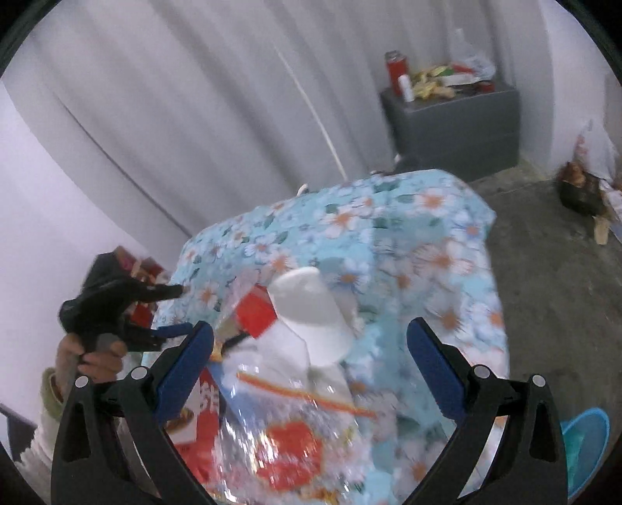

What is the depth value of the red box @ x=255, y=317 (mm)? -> about 246 mm
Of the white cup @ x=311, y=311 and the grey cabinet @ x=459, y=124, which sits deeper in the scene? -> the grey cabinet
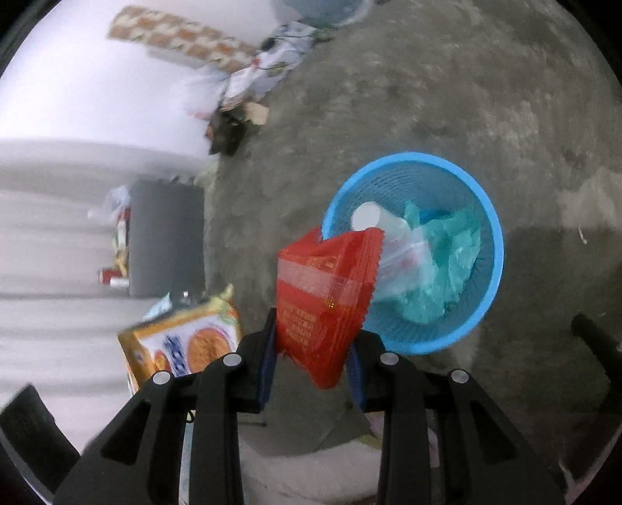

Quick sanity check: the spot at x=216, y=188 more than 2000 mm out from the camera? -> no
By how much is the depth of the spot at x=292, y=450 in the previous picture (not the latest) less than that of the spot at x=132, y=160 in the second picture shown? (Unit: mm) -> 730 mm
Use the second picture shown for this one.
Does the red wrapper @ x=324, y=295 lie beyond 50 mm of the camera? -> yes
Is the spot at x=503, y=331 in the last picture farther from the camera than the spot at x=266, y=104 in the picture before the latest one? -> no
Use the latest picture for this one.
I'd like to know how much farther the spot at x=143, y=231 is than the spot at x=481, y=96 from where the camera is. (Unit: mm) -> about 593 mm
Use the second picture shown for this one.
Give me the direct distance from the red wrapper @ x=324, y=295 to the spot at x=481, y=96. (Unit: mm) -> about 558 mm
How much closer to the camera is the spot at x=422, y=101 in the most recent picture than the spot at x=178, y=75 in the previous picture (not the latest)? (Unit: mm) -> 266 mm
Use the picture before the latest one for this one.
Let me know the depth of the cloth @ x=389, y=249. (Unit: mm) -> about 291 mm
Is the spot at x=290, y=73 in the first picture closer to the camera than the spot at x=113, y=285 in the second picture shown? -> yes
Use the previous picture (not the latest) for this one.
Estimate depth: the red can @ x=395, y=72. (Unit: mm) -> about 639 mm
